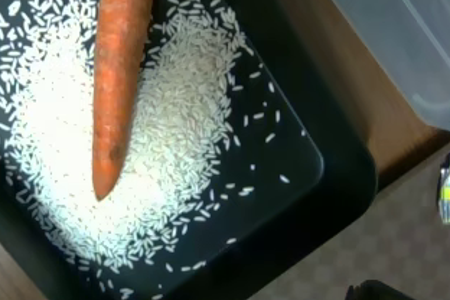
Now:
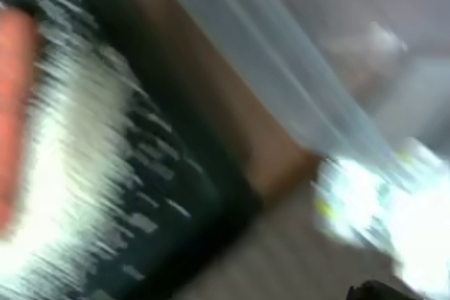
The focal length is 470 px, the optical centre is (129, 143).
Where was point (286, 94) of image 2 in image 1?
[419, 62]
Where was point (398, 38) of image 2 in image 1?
out of view
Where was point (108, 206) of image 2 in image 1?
[214, 173]
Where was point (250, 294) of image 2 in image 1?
[355, 278]
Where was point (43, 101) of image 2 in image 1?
[156, 62]
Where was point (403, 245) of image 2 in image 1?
out of view
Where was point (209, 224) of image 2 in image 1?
[318, 199]
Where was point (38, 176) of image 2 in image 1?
[146, 137]
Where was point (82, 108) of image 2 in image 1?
[194, 71]
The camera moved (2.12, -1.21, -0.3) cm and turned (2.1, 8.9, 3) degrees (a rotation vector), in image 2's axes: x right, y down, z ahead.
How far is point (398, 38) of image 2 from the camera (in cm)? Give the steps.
In image 1: out of view, so can't triangulate
Depth ≈ 34.2 cm
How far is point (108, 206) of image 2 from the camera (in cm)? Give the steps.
In image 1: (214, 173)
Lens distortion: small
Corrected for the turn = (214, 173) rotated by (-2.1, -8.9, -3) degrees = (142, 187)
Disparity in x = 142 - 108 = 34 px
Pixels from centre = 142 - 129 = 13 px
Depth = (focal length · move right - pixels from centre · move ahead) / disparity = (470 · 2.12 - 13 · (-0.3)) / 34 = (996.4 - (-3.9)) / 34 = 1000.3 / 34 = 29.4 cm
